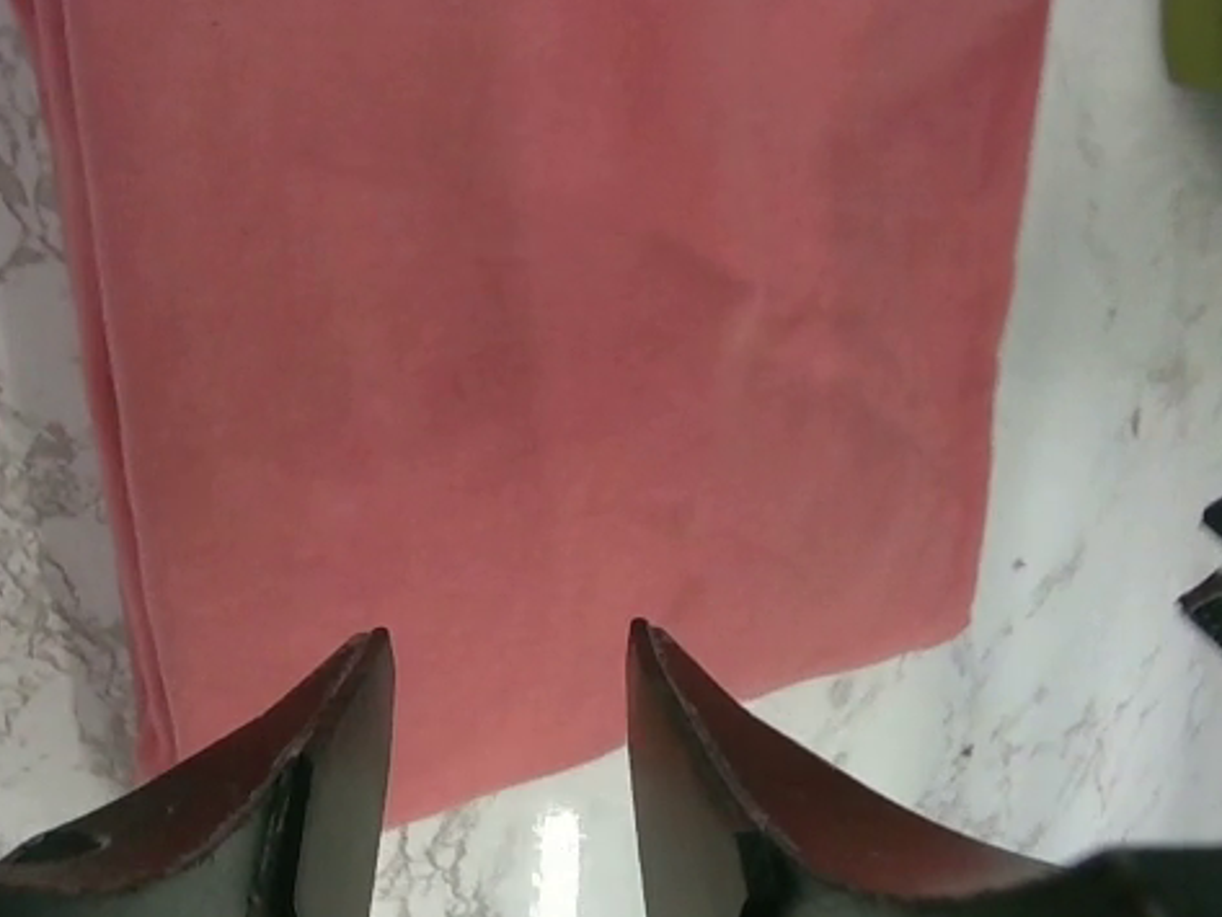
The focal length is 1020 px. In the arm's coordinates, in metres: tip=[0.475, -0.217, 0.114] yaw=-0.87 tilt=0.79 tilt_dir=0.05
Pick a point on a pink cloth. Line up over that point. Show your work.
Pink cloth: at (543, 251)
Going straight down, the gripper lands at: (347, 548)
Error right in the picture ~ 0.048 m
Error up in the picture ~ 0.056 m
Picture right, in the arm's axes = (cos(yaw), sin(yaw)) = (cos(-0.87), sin(-0.87)) = (0.645, -0.764)
Picture up, in the arm's axes = (-sin(yaw), cos(yaw)) = (0.764, 0.645)
Move = error right * picture right + error up * picture up = 0.048 * (0.645, -0.764) + 0.056 * (0.764, 0.645) = (0.074, -0.001) m
Goal = tip + move = (0.475, -0.217) + (0.074, -0.001) = (0.549, -0.218) m
Distance to move = sqrt(0.074**2 + (-0.001)**2) = 0.074 m
Lined up before moving (within 0.02 m)? 0.074 >= 0.02, so no
